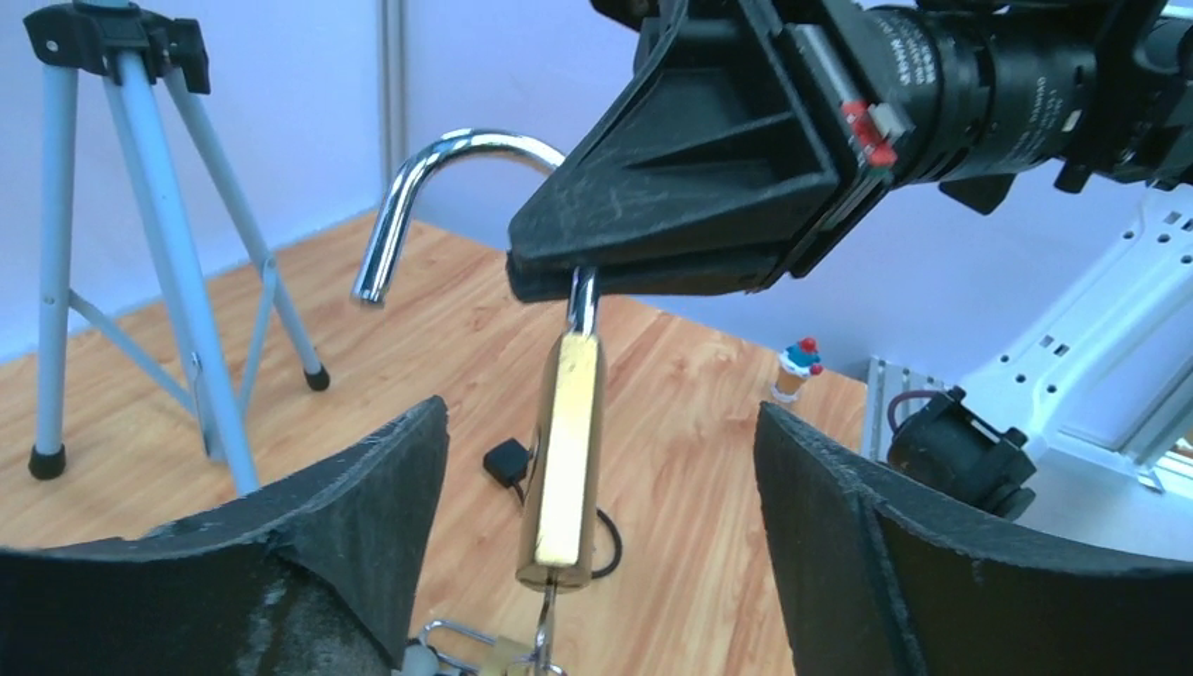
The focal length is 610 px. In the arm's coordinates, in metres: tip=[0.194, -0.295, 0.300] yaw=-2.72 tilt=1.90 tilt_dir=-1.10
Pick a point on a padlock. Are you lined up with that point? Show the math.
Padlock: at (564, 451)
Where the gripper would land, going straight down: (601, 415)
Error right in the picture ≈ -0.008 m
Error up in the picture ≈ -0.025 m
Picture right, in the arm's axes = (cos(yaw), sin(yaw)) = (cos(-2.72), sin(-2.72)) = (-0.912, -0.409)
Picture up, in the arm's axes = (-sin(yaw), cos(yaw)) = (0.409, -0.912)
Move = error right * picture right + error up * picture up = -0.008 * (-0.912, -0.409) + (-0.025) * (0.409, -0.912) = (-0.003, 0.026) m
New position = tip + move = (0.194, -0.295) + (-0.003, 0.026) = (0.191, -0.269) m
Length of the move = sqrt((-0.003)^2 + 0.026^2) = 0.026 m
Lined up (within 0.02 m)? 0.026 >= 0.02, so no
